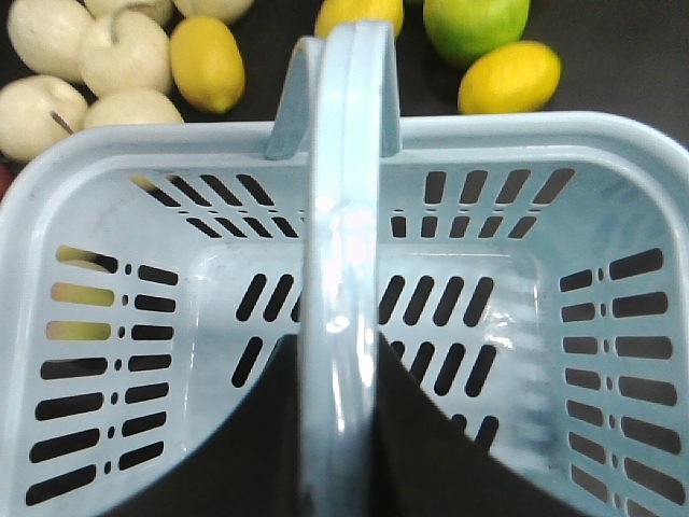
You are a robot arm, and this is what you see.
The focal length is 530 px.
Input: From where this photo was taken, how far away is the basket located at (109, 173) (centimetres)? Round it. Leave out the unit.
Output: 23
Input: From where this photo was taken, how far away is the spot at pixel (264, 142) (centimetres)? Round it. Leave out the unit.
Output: 21
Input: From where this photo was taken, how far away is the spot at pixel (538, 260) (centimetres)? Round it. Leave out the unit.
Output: 30
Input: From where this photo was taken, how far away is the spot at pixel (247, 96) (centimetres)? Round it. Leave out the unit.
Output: 50
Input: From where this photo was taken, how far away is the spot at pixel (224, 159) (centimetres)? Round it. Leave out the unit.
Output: 22
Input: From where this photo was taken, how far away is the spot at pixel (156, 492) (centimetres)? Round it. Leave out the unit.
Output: 7
